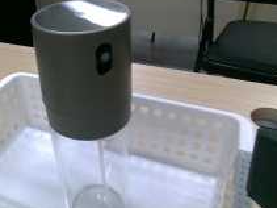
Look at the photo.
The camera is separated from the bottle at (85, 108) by 16.1 cm.
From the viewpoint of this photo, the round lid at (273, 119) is 39.8 cm away.
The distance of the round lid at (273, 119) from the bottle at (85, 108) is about 31.0 cm.
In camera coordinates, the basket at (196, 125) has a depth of 29.0 cm.
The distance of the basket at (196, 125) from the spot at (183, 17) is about 155.8 cm.
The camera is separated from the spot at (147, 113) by 30.1 cm.
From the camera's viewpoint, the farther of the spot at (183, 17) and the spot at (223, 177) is the spot at (183, 17).
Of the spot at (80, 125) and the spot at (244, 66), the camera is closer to the spot at (80, 125).
